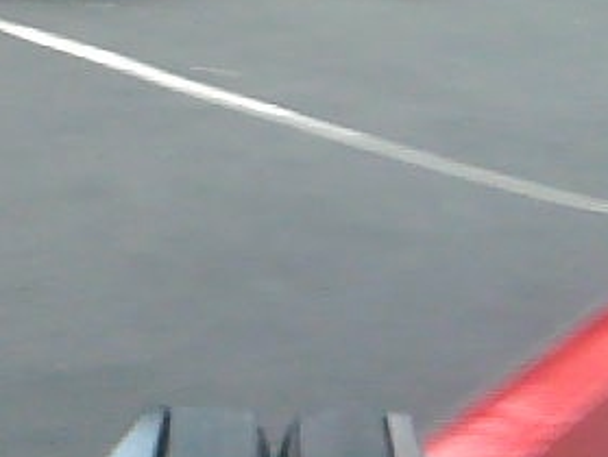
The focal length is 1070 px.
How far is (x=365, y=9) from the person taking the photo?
130.9cm

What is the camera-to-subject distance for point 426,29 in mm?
1214

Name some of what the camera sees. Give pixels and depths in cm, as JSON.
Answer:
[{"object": "grey tabletop", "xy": [18, 262], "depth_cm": 51.7}]

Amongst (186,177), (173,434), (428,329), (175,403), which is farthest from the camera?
(186,177)

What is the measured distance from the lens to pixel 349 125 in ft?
2.64

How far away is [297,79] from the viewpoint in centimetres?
92.8

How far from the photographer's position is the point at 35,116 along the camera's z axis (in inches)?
29.81

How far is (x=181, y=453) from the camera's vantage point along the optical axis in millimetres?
115

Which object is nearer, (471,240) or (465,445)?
(465,445)

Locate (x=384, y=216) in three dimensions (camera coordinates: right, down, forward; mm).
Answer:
(47, -7, 627)

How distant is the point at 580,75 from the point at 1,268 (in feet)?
2.30

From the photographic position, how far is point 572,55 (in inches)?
45.12

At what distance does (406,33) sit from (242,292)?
721mm

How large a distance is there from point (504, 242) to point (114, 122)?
11.90 inches

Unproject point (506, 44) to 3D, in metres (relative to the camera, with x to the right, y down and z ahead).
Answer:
(0.217, -0.198, 1.170)

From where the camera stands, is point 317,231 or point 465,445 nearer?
point 465,445

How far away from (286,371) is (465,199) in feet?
0.88

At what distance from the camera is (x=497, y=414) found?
0.42m
